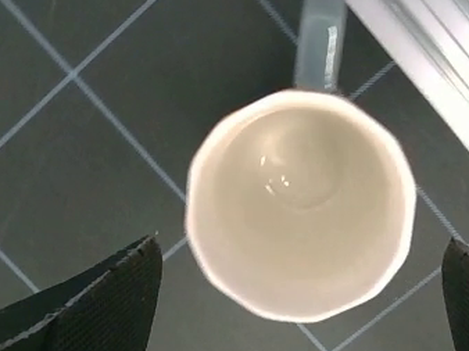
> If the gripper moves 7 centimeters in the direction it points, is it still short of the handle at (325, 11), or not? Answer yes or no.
Yes.
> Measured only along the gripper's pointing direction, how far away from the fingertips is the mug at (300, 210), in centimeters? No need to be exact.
10
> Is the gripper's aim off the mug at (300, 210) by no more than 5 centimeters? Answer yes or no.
No.
